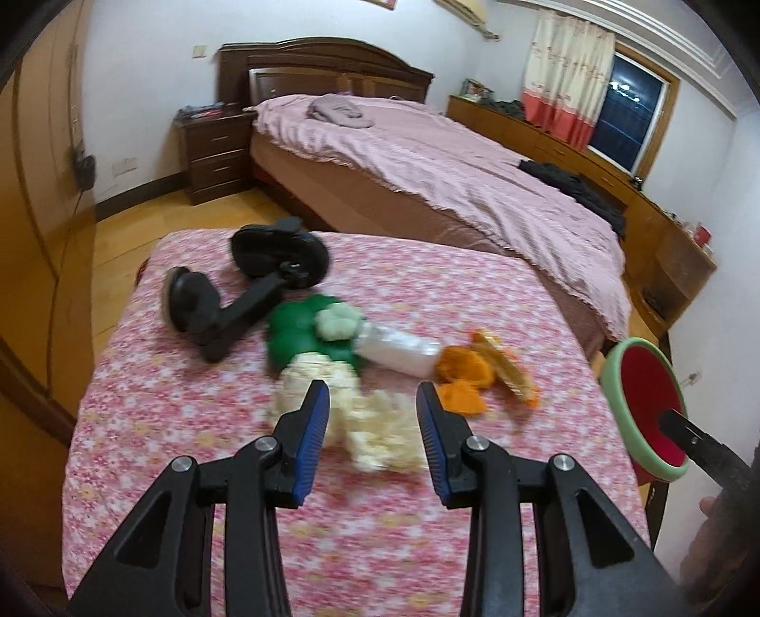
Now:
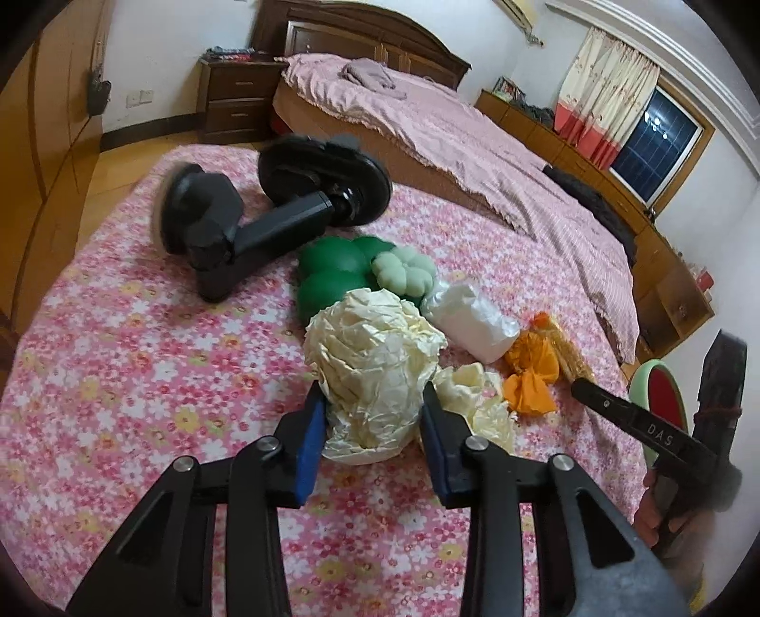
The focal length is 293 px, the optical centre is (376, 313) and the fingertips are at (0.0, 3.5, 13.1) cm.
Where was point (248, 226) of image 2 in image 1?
[227, 308]
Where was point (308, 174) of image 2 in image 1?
[265, 256]
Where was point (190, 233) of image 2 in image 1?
[189, 324]
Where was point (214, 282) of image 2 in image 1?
[212, 349]
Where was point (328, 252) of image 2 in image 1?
[286, 315]
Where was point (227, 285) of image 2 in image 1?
[221, 350]
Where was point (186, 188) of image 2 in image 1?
[181, 285]
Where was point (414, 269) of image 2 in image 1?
[343, 320]
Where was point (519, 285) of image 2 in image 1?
[463, 301]
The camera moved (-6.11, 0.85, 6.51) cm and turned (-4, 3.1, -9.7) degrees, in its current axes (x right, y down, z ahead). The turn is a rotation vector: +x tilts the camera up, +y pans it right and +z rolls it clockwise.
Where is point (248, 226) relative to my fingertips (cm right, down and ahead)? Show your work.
Same point in image 1: (227, 308)
Lens distortion: too large to triangulate
Depth by eye ≈ 14.5 cm
Right of the camera ≈ -7.1 cm
Down from the camera ≈ -4.8 cm
From the fingertips = (right, down, depth) - fingertips = (-7.1, -4.8, 14.5) - (0.0, 3.5, 13.1) = (-7.1, -8.3, 1.4) cm
Between the fingers? no
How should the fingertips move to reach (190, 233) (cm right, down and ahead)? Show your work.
Same point in image 1: (189, 324)
Lens distortion: too large to triangulate
Depth by eye ≈ 11.6 cm
Right of the camera ≈ -8.9 cm
Down from the camera ≈ -3.9 cm
From the fingertips = (right, down, depth) - fingertips = (-8.9, -3.9, 11.6) - (0.0, 3.5, 13.1) = (-8.9, -7.4, -1.5) cm
Between the fingers? no
